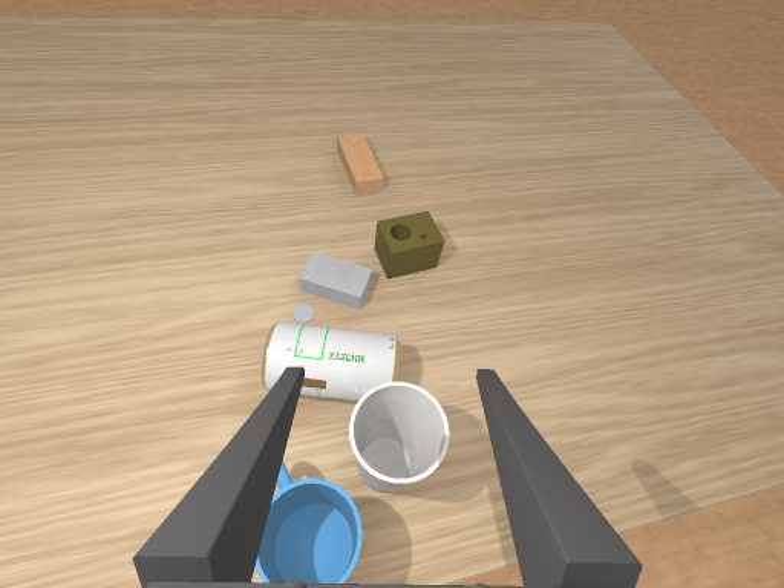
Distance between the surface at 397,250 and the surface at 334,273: 7.5cm
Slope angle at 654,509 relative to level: 0 deg
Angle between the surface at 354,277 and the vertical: 90 deg
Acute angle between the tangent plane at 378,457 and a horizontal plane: 0 deg
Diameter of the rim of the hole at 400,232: 2.5cm
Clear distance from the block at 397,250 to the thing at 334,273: 2.1cm
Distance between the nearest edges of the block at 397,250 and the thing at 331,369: 9.8cm
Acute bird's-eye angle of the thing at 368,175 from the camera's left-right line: 71 deg
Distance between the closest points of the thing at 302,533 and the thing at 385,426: 1.9cm
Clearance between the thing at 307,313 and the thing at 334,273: 1.5cm
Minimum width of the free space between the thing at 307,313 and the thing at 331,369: 3.2cm
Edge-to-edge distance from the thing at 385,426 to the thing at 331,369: 1.7cm
